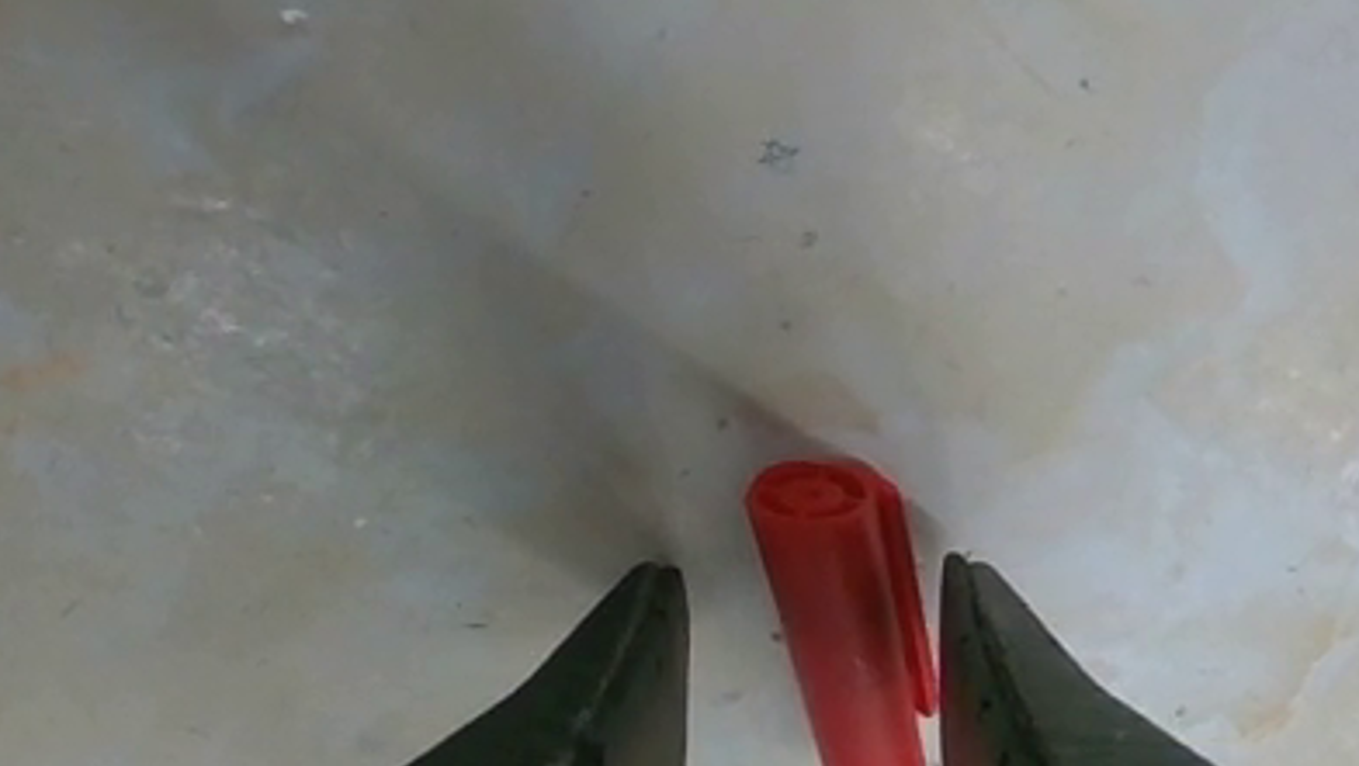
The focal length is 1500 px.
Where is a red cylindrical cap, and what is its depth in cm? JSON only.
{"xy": [840, 667], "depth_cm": 15.2}
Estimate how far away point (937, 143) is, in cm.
13.2
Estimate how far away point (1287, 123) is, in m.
0.14
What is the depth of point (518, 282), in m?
0.13
